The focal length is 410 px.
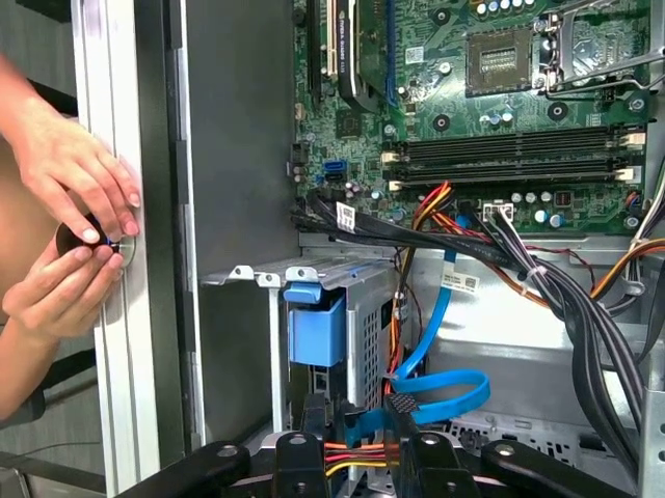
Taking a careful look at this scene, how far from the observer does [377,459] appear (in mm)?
191

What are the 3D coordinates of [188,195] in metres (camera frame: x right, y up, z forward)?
(-0.071, 0.029, 0.206)

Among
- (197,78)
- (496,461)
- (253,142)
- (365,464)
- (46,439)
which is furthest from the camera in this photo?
(46,439)

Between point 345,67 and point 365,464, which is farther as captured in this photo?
point 345,67

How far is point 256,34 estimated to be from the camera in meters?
0.286

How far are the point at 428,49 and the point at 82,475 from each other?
848mm

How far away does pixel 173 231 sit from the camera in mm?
204

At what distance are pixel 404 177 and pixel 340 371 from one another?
156 mm

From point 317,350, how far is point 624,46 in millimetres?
260

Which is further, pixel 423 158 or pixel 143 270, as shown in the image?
pixel 143 270

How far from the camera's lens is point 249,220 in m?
0.279

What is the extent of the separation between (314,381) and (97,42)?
1.521 ft

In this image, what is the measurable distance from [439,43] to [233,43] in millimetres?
146

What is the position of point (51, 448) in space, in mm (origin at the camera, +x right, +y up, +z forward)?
(-1163, -816, 1702)

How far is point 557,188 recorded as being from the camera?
10.62 inches

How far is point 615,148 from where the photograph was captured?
0.827 ft

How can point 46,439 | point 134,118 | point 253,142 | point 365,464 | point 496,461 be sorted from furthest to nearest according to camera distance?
point 46,439
point 134,118
point 253,142
point 365,464
point 496,461

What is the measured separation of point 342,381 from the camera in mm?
205

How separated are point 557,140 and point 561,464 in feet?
0.740

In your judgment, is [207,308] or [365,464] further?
[207,308]

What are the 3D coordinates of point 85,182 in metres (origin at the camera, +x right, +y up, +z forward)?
(-0.239, 0.070, 0.401)

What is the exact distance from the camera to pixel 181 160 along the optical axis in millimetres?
205

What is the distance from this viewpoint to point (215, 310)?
0.762ft
